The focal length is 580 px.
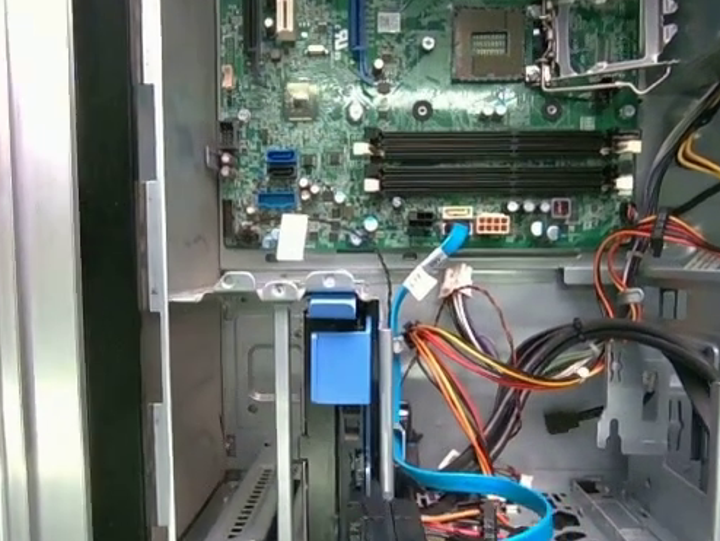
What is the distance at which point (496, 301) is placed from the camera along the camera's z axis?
0.354 metres

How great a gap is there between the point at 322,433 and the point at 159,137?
0.391ft

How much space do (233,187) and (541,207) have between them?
180 millimetres

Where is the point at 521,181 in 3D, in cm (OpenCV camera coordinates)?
(9.3, -5.1, 33.5)

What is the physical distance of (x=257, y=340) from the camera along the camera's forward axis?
1.192 feet

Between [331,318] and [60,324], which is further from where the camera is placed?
[60,324]

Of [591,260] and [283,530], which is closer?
[283,530]

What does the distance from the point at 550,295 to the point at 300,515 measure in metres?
0.211

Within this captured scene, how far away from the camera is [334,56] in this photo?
13.51 inches

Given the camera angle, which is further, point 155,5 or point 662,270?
point 662,270

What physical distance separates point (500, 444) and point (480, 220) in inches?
4.95

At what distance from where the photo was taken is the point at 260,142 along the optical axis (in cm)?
34.5

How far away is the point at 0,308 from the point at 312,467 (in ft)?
0.902

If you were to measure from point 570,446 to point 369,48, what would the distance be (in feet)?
0.896

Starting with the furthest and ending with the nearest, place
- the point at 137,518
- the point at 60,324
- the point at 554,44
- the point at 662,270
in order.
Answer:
1. the point at 60,324
2. the point at 554,44
3. the point at 662,270
4. the point at 137,518

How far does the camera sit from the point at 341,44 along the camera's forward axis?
34.3 cm

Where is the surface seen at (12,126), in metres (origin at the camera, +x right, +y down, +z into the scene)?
(-0.222, -0.092, 0.370)

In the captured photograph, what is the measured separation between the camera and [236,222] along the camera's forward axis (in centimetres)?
34.6

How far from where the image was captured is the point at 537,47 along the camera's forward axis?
0.339 metres

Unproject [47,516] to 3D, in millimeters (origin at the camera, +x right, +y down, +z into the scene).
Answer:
(-210, 165, 375)

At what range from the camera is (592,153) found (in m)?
0.333

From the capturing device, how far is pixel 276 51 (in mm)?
341

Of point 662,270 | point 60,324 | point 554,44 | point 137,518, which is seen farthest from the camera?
point 60,324
